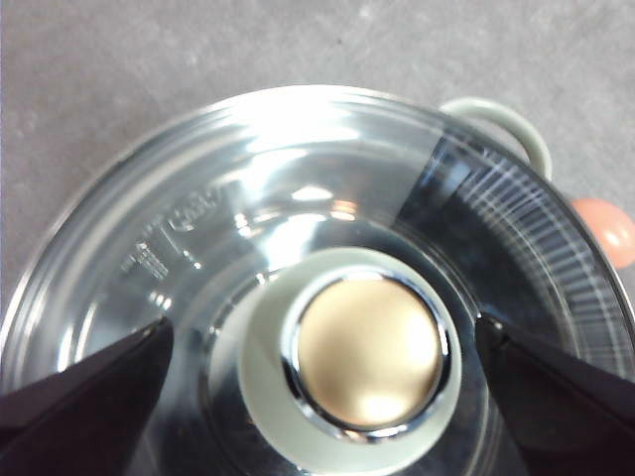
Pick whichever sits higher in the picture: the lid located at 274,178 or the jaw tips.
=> the lid located at 274,178
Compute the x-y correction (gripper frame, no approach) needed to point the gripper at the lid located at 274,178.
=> left: 2.4 cm, then up: 2.3 cm
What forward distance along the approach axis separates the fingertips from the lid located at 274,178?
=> approximately 10.0 cm
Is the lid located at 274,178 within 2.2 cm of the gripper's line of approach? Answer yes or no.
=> no
